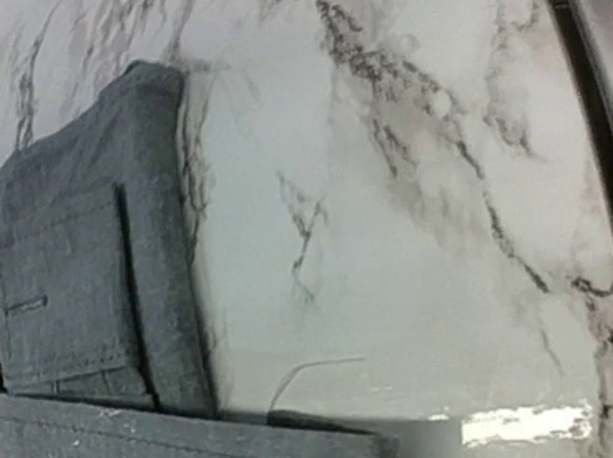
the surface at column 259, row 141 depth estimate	14.3 cm
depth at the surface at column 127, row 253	15.1 cm
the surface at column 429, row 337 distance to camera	10.6 cm
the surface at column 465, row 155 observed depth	11.1 cm
